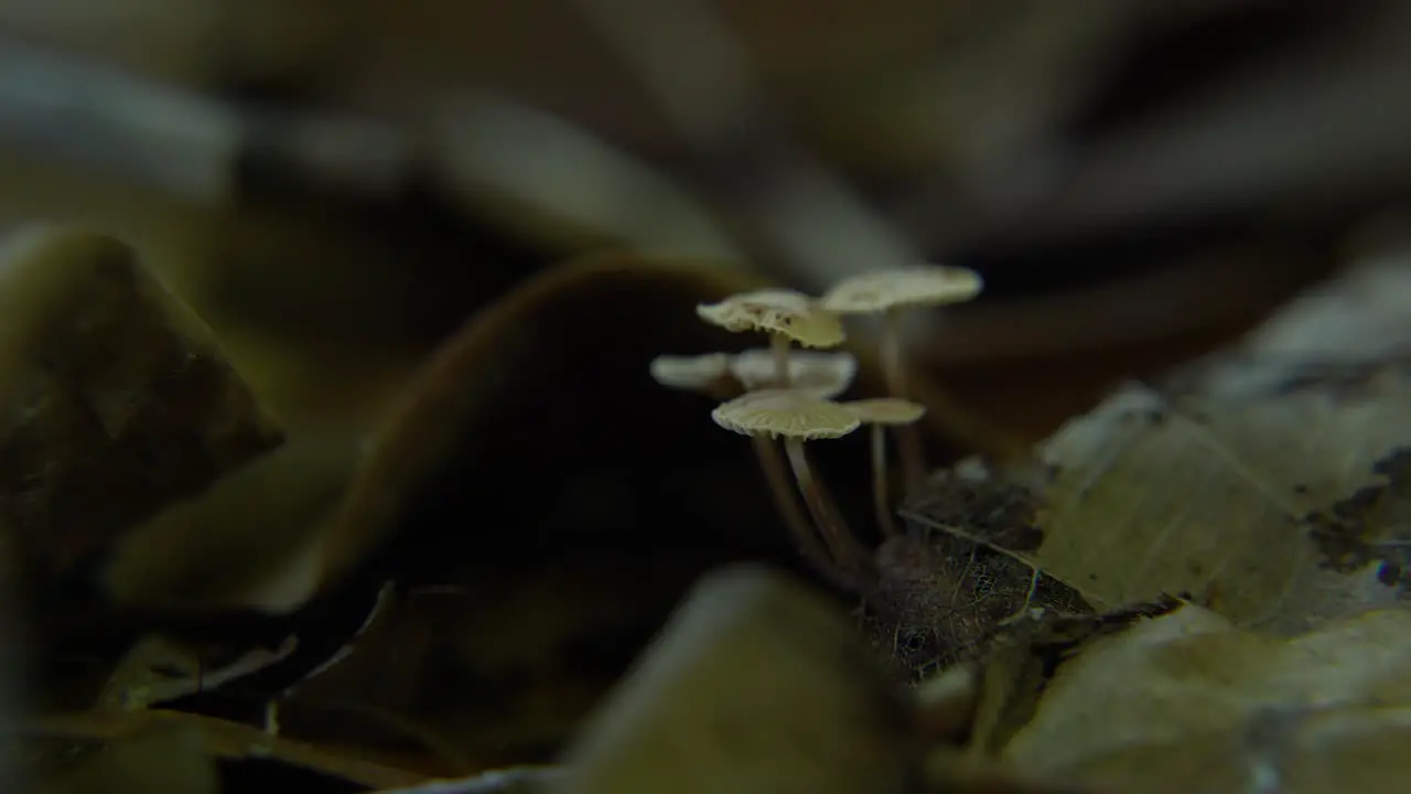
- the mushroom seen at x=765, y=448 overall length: 2cm
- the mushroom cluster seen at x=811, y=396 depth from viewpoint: 9cm
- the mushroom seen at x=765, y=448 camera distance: 10cm
